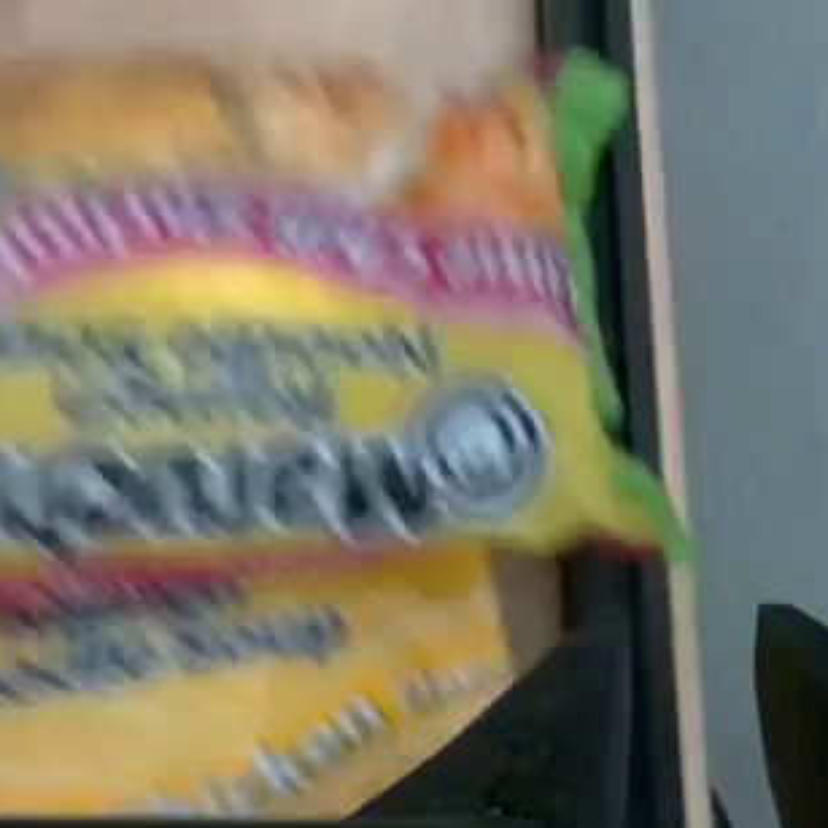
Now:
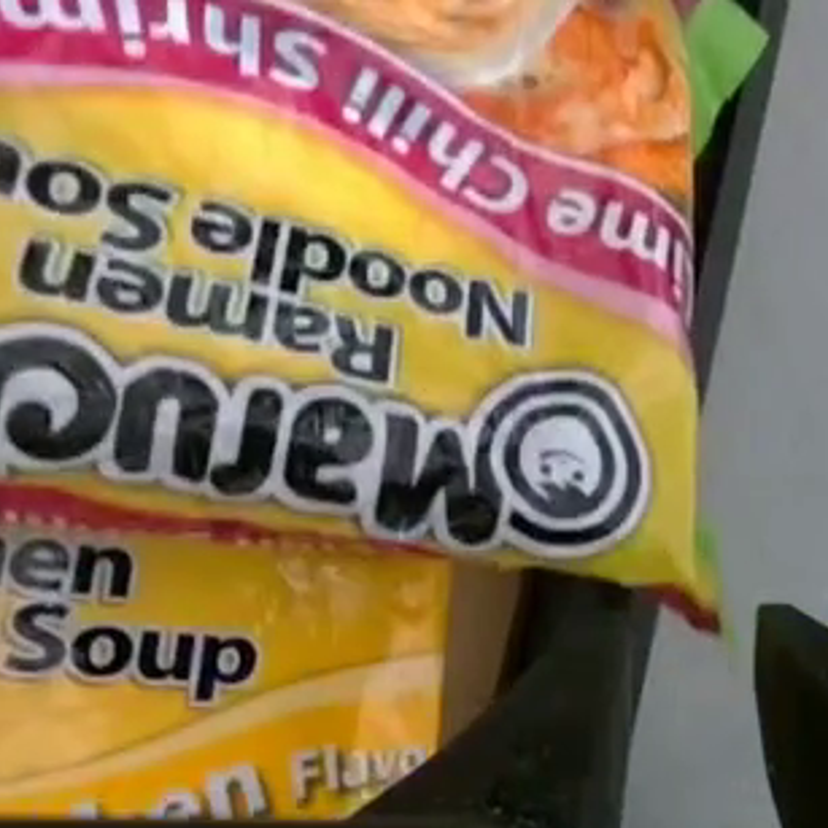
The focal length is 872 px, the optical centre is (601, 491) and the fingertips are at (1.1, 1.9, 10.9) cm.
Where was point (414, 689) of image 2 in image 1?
[476, 620]
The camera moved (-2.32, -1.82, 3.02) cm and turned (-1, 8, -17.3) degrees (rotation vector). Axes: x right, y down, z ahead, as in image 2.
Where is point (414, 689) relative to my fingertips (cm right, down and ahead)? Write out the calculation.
Same point in image 1: (476, 620)
Lens distortion: small
Without the rotation = (476, 620) rotated by (1, -8, 17.3) degrees = (319, 546)
Shift in y = 546 − 689 = -143 px
Pixels from centre = 546 − 491 = 55 px
Depth = (focal length × move down − pixels from centre × move ahead) ÷ shift = (872 × (-1.82) − 55 × 3.02) ÷ (-143) = (-1587.04 − 166.1) ÷ (-143) = -1753.14 ÷ (-143) = 12.3 cm
Right of the camera = (x − centre x) × depth ÷ focal length = (414 − 601) × 12.3 ÷ 872 = -2.6 cm
Down from the camera = (y − centre y) × depth ÷ focal length = (689 − 491) × 12.3 ÷ 872 = 2.8 cm
From the fingertips = (right, down, depth) − fingertips = (-2.6, 2.8, 12.3) − (1.1, 1.9, 10.9) = (-3.7, 0.9, 1.4) cm
Would the fingertips close on that exact spot? maybe
